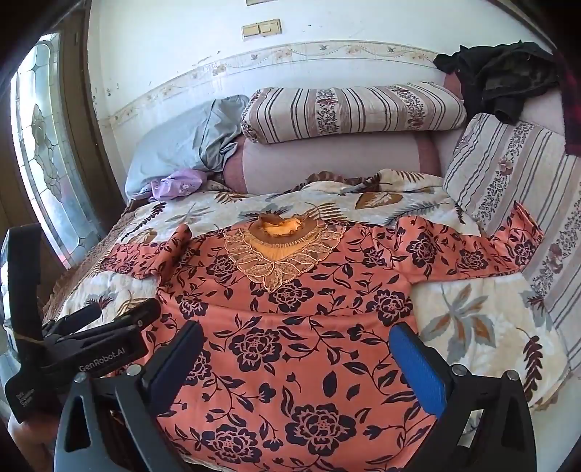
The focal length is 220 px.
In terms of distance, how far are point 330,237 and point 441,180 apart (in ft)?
1.64

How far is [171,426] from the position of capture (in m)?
0.21

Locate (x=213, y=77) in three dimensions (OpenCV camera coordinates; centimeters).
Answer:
(-37.4, -82.1, 73.8)

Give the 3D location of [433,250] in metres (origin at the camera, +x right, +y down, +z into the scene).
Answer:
(0.280, -0.010, 0.386)

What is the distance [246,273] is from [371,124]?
0.56 m

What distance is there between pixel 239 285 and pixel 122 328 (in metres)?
0.30

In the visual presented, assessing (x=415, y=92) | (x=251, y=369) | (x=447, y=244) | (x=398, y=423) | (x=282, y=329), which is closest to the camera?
(x=398, y=423)

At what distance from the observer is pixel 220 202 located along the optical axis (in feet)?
2.38

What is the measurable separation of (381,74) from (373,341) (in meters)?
1.01

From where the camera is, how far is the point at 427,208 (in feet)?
1.79

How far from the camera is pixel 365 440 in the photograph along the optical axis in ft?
0.60

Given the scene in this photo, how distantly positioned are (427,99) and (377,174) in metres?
0.32

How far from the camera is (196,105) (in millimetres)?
823

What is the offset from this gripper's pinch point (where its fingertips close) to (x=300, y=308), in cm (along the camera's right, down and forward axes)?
(0.9, 4.8, 22.2)

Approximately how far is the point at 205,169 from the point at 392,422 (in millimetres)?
890

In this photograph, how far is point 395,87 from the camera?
1.861 ft

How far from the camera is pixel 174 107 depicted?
82.2cm

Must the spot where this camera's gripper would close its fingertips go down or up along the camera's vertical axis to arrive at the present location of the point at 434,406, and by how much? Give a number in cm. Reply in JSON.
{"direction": "down", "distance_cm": 2.2}

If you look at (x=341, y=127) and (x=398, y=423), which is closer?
(x=398, y=423)

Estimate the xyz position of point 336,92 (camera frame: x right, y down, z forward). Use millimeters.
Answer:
(144, -552, 596)

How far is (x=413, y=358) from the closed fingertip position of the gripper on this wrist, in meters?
0.07

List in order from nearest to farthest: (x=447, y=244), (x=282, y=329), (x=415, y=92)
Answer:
(x=282, y=329) < (x=447, y=244) < (x=415, y=92)

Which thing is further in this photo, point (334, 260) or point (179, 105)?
point (179, 105)

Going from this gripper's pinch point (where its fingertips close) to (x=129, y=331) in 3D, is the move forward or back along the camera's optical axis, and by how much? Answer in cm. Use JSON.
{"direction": "back", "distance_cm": 2.3}

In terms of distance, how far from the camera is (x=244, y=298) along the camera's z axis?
381mm

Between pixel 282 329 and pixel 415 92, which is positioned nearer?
pixel 282 329

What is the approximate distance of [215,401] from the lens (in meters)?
0.23
